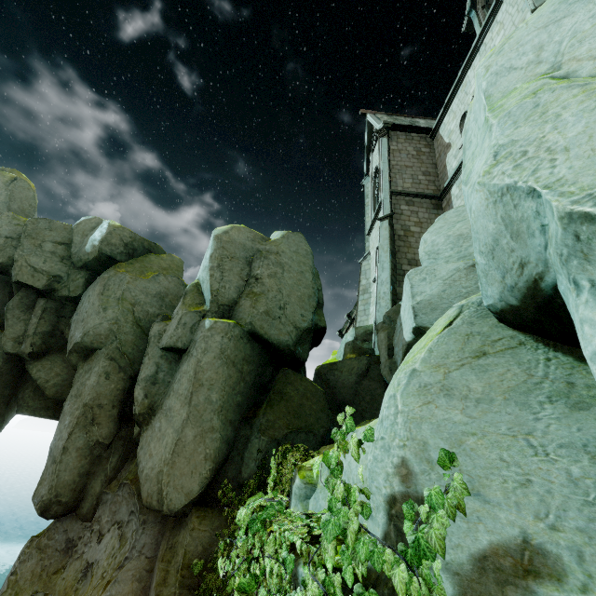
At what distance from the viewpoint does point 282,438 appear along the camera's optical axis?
780 centimetres

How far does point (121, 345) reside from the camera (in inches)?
363

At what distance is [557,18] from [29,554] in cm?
1425

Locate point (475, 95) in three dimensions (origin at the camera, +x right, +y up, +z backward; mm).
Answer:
(1996, 2279, -3354)

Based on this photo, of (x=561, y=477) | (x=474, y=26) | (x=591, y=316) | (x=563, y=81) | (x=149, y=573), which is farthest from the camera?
(x=474, y=26)

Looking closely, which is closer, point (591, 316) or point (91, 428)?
point (591, 316)

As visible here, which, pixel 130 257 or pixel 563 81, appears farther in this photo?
pixel 130 257

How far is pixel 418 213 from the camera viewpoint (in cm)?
1634

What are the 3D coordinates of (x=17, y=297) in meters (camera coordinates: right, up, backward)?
(-10.60, 0.02, -11.25)

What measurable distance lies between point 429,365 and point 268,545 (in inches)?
103

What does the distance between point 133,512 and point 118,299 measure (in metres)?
6.15

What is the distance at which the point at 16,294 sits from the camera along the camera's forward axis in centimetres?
1127

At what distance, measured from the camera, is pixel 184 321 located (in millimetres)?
8805

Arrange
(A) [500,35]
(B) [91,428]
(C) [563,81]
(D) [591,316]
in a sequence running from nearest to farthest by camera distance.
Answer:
(D) [591,316] < (C) [563,81] < (B) [91,428] < (A) [500,35]

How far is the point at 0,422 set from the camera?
10977 mm

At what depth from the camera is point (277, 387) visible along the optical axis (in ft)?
29.2

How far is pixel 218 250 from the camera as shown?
32.9 ft

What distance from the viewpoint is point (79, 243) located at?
11.3 m

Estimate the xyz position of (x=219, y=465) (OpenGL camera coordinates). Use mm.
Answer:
(-1984, -4214, -7512)

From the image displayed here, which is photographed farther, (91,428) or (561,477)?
(91,428)

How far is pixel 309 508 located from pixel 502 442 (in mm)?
4034

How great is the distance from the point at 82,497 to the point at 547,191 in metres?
12.1

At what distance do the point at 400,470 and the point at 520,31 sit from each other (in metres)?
4.07
